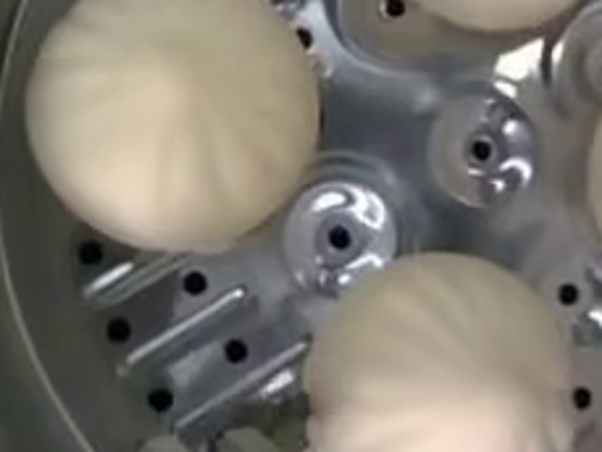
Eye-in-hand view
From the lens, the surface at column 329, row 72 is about 11 inches away.
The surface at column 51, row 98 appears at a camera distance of 10 inches.
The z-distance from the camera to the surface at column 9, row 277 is 10 inches.
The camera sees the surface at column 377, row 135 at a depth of 11 inches.
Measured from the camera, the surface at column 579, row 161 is 11 inches away.
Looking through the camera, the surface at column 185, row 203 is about 9 inches away.
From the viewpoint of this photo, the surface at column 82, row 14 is 10 inches away.
